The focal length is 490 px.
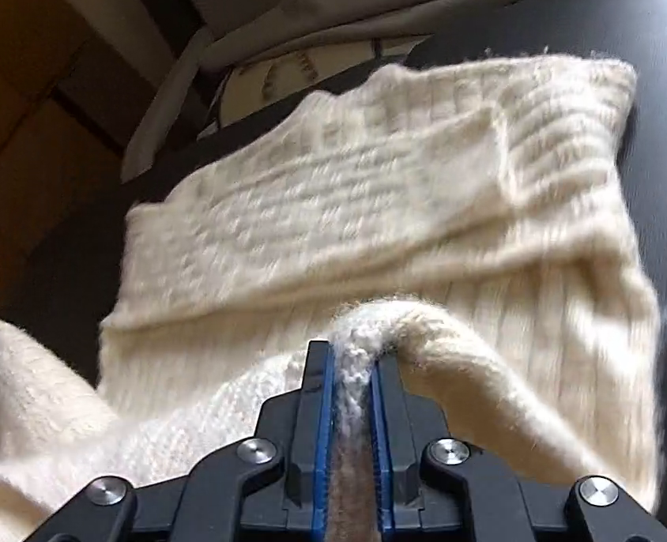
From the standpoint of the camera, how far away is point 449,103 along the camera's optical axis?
0.308 meters

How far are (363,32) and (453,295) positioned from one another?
0.592m

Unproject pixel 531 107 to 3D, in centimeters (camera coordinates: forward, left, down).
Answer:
(25.4, -11.5, -9.3)

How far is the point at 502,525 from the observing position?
0.063m

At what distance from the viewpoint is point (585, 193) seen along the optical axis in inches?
8.25

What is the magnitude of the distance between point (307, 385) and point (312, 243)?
8.19 inches

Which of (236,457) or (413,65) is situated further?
(413,65)

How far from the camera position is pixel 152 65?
1.466 metres

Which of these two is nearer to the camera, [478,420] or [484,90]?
[478,420]

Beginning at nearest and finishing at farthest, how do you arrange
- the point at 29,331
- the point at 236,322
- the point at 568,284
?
the point at 568,284 < the point at 236,322 < the point at 29,331

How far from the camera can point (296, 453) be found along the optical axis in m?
0.085

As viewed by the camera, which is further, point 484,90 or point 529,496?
point 484,90

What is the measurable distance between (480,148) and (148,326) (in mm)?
299

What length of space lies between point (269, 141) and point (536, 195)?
26.9cm

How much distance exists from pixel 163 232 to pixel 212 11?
2.621 ft

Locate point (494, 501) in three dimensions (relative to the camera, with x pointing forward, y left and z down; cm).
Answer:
(6.9, -2.5, 3.7)

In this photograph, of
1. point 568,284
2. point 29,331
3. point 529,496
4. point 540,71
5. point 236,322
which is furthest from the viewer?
point 29,331

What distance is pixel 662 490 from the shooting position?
0.487 ft

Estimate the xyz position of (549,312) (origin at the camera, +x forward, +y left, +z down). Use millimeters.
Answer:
(205, -97, 20)

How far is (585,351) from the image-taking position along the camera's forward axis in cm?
18.4

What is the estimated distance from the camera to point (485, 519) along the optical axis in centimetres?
6.5

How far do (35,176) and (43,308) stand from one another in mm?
674

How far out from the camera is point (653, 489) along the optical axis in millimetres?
150
